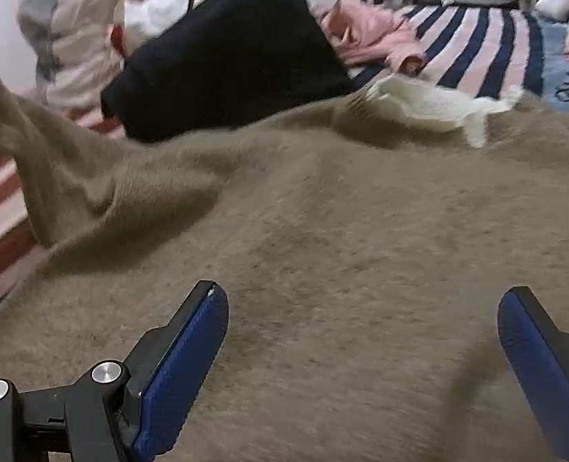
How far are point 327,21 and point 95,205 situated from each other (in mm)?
594

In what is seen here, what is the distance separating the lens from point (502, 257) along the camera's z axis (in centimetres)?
25.0

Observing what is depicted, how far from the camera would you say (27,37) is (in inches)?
29.91

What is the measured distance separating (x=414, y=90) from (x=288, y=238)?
0.23 m

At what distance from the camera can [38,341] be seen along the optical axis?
252mm

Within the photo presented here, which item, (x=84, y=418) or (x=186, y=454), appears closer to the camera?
(x=84, y=418)

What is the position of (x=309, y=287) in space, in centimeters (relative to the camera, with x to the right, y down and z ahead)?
(1.5, 3.4, 25.7)

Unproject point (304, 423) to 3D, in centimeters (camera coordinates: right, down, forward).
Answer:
(0.6, 8.2, 16.6)

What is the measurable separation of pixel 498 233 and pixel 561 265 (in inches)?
2.21

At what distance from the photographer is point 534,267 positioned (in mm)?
234

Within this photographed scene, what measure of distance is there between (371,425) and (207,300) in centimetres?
8.6

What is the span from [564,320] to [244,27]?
473 millimetres

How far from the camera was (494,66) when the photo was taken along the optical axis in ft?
2.02

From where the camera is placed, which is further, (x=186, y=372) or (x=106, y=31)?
(x=106, y=31)

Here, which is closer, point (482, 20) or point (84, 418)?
point (84, 418)

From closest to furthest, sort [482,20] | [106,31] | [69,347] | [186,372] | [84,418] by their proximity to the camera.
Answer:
[84,418]
[186,372]
[69,347]
[106,31]
[482,20]

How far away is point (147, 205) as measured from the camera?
318 mm

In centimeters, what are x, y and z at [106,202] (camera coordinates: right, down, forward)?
(-14.2, -1.9, 31.6)

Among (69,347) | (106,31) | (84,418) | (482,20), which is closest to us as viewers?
(84,418)

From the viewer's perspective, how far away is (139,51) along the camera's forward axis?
482 millimetres

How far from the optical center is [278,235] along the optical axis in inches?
10.89

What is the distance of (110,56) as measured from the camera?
67.6cm

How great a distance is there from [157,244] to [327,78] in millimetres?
341
